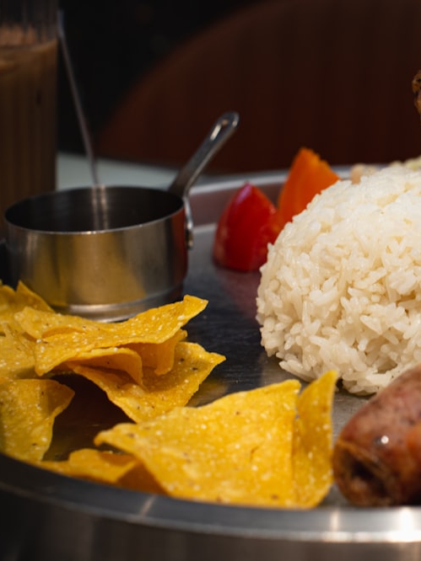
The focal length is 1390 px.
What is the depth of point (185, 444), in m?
0.38
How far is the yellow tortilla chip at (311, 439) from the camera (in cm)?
38.0
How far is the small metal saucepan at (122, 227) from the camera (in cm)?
48.6
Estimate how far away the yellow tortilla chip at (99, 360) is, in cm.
42.6
